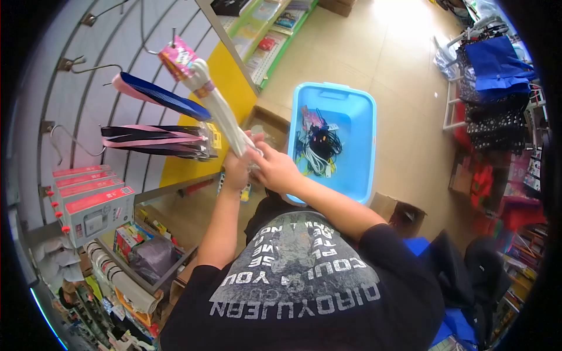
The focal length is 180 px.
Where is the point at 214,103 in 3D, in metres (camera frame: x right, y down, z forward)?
(-0.114, -0.125, 0.276)

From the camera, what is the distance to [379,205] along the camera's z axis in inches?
46.85

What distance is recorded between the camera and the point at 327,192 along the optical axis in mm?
394

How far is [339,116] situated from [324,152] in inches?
8.55

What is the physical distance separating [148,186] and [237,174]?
1.416ft

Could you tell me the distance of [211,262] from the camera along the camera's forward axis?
37.2 cm

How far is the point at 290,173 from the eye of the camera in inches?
16.10

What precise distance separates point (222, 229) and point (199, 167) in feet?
1.776

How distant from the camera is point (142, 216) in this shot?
158.9 cm

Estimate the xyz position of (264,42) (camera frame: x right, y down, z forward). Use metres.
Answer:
(-0.127, -1.023, 1.089)

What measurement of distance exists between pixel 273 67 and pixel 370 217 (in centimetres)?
128.6

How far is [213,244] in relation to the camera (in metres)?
0.388

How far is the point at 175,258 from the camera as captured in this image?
1.333m

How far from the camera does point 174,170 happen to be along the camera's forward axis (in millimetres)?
730

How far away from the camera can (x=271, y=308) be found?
18.3 centimetres

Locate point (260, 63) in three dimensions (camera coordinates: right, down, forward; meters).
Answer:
(-0.154, -0.842, 1.146)
